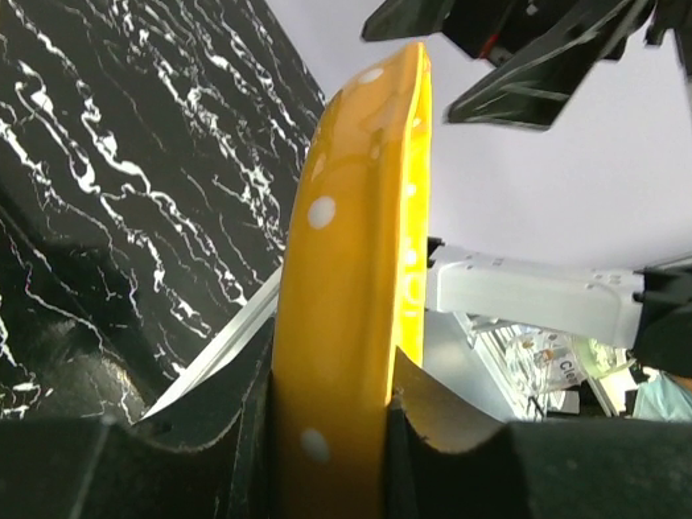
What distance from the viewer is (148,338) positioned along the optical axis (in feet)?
1.418

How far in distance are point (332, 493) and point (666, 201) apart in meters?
0.779

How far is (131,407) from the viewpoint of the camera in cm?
40.2

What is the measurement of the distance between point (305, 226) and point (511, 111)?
0.842 ft

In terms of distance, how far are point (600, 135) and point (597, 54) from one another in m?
0.457

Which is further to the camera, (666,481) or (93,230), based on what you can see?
(93,230)

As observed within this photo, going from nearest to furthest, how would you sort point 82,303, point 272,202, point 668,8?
point 668,8
point 82,303
point 272,202

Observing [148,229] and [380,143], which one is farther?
[148,229]

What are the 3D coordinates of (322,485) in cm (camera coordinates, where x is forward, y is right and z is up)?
(9.1, -0.4, -4.0)

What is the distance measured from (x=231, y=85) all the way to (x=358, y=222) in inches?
22.99

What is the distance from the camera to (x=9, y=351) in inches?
13.70

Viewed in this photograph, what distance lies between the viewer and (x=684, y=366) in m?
0.422

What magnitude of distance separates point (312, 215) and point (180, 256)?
41.1 centimetres

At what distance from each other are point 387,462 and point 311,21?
30.57 inches

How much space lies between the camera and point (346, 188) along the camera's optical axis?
0.330 ft

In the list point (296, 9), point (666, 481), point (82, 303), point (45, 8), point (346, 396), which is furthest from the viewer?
point (296, 9)

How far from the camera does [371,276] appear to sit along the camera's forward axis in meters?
0.094

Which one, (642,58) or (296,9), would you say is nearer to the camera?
(642,58)

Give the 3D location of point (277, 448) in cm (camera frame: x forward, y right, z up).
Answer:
(9.5, -1.3, -3.5)

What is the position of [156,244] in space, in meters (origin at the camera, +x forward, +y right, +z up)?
(0.469, -0.174, 0.013)

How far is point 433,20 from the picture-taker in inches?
14.36

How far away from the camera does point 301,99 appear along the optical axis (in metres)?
0.734

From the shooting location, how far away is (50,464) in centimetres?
3.1
